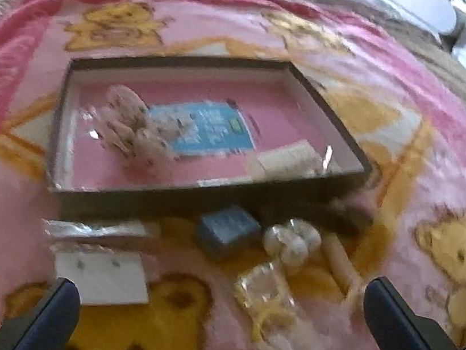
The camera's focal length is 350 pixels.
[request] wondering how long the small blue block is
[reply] From one end to the other, the small blue block is roughly 4.8 centimeters.
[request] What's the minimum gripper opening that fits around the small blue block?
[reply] Measured across, the small blue block comes to 3.4 centimeters.
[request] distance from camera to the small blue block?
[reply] Relative to the camera, the small blue block sits at a depth of 26.4 centimeters.
